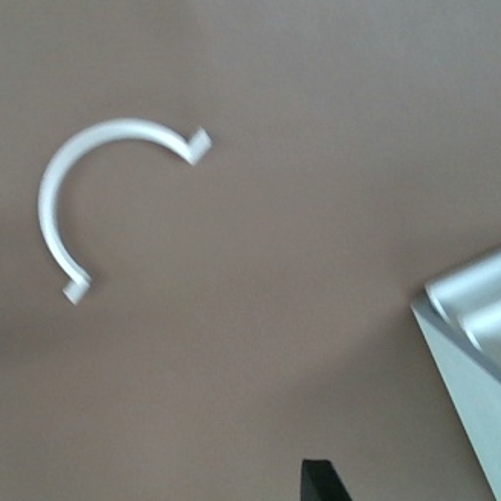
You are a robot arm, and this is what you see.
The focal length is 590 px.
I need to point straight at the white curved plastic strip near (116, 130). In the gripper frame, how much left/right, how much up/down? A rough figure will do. 35 millimetres to the left and 138 millimetres up
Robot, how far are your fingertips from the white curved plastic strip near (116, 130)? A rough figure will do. 408 millimetres
